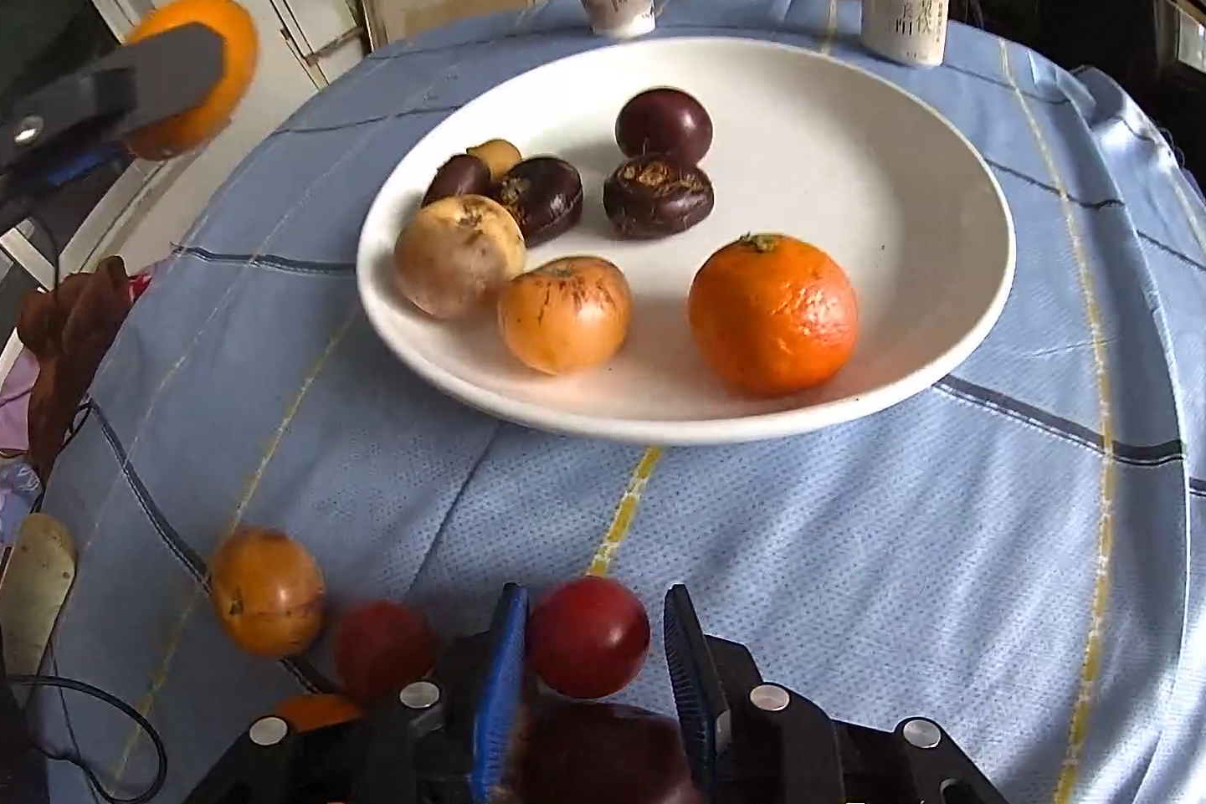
Q1. i need to know: does the red fruit at (x=589, y=633) go farther from the camera or closer to the camera when it's moved to the dark purple fruit at (x=664, y=120)?
A1. farther

Q2. Compared with the dark purple fruit at (x=664, y=120), is the red fruit at (x=589, y=633) down or up in the picture?
A2. down

Q3. Is the red fruit at (x=589, y=633) too wide for the robot's fingers, which open to 0.5 inches?
A3. Yes

